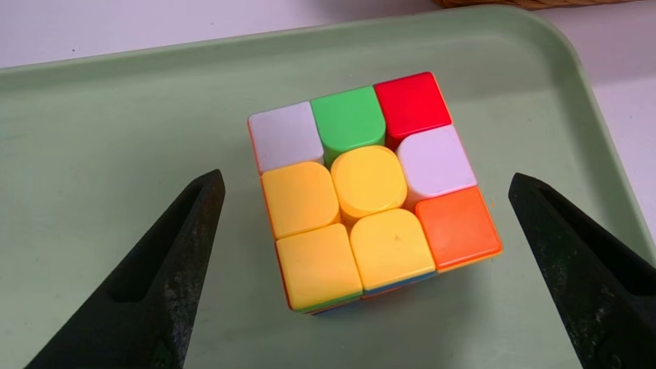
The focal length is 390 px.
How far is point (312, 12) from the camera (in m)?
0.19
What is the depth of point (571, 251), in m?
0.09
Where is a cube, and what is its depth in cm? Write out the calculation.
Position in the image: (368, 193)
Edges: (336, 191), (403, 170)
Apparent span = √((403 - 336)² + (191 - 170)²) = 70 px
True span ≈ 1.9 cm
Distance = focal length × true span / apparent span = 390 × 1.9 / 70 = 10.6 cm
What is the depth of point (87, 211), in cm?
15.9
